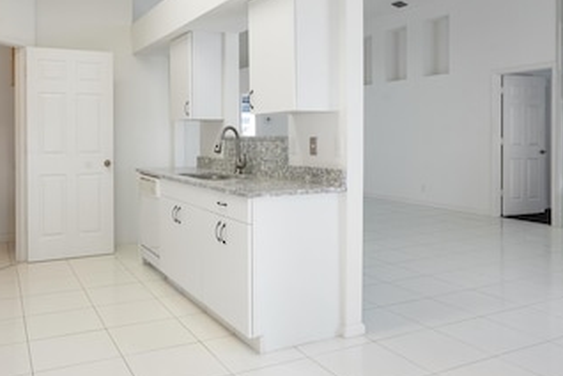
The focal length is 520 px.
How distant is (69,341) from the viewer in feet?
9.89

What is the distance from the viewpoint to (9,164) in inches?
220

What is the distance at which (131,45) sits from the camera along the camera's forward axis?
17.7 feet

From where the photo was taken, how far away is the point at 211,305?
325 cm

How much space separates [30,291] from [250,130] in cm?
219

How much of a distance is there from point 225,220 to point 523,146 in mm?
5916

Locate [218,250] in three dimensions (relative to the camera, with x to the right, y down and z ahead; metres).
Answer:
(-0.38, 0.36, 3.15)

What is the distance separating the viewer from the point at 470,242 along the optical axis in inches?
230

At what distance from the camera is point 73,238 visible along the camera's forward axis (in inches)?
196

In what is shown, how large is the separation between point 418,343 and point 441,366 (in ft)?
0.98

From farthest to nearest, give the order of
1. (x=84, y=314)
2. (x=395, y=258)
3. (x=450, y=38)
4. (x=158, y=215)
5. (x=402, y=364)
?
1. (x=450, y=38)
2. (x=395, y=258)
3. (x=158, y=215)
4. (x=84, y=314)
5. (x=402, y=364)

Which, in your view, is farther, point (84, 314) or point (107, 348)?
point (84, 314)

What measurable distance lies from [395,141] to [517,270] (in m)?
4.53

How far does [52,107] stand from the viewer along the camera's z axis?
476 cm

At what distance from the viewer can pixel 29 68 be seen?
4.63 meters

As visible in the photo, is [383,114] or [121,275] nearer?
[121,275]

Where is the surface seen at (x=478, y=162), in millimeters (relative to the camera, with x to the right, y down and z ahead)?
(2769, -392, 7603)

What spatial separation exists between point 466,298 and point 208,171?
226 centimetres

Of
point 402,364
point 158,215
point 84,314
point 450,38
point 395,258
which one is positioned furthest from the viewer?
point 450,38

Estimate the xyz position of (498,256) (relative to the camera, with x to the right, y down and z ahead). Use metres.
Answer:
(2.04, 0.62, 5.21)

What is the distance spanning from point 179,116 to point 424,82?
4.84 m

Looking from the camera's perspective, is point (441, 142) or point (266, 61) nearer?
point (266, 61)

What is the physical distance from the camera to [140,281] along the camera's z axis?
14.0 ft
